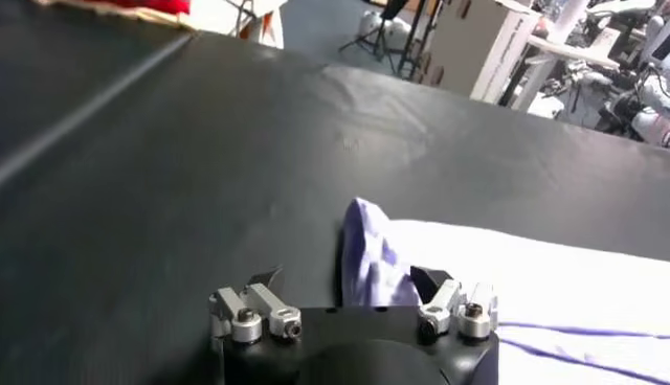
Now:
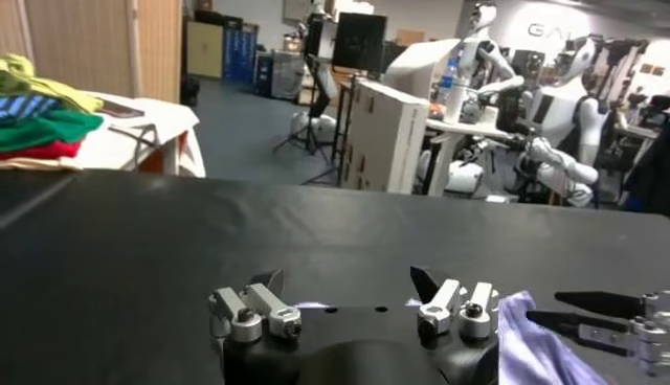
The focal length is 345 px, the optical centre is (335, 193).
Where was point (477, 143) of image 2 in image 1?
[571, 74]
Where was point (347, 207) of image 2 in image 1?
[452, 109]
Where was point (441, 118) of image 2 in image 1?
[544, 36]
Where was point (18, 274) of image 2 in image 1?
[171, 113]
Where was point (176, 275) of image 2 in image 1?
[303, 140]
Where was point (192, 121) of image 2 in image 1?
[280, 1]
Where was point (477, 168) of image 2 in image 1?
[559, 104]
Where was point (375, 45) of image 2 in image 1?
out of view
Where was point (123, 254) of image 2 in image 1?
[252, 113]
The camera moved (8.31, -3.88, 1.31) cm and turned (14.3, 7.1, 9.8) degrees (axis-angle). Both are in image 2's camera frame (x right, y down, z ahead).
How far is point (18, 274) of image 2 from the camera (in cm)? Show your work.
In image 1: (171, 113)
Lens distortion: small
Corrected for the turn = (171, 113) rotated by (-14.3, -7.1, -9.8) degrees = (114, 232)
Shift in x = 114 - 18 = 96 px
Pixels from centre = 114 - 335 = -221 px
Depth = (focal length * move right - pixels from centre * move ahead) / shift = (345 * 8.31 - (-221) * 1.31) / 96 = (2866.95 - (-289.51)) / 96 = 3156.46 / 96 = 32.9 cm
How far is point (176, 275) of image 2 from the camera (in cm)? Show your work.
In image 1: (303, 140)
Lens distortion: small
Corrected for the turn = (303, 140) rotated by (-14.3, -7.1, -9.8) degrees = (258, 236)
Shift in x = 258 - 176 = 82 px
Pixels from centre = 258 - 335 = -77 px
Depth = (focal length * move right - pixels from centre * move ahead) / shift = (345 * 8.31 - (-77) * 1.31) / 82 = (2866.95 - (-100.87)) / 82 = 2967.82 / 82 = 36.2 cm
